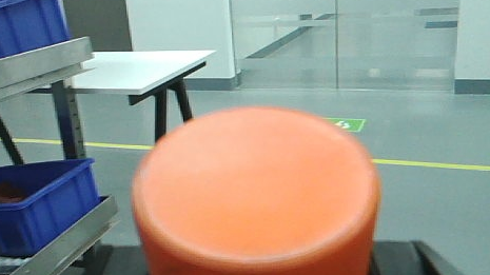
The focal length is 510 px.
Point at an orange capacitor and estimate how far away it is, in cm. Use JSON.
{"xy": [256, 207], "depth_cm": 8.1}
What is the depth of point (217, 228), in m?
0.077
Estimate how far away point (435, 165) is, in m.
2.959
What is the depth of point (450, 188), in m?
2.671
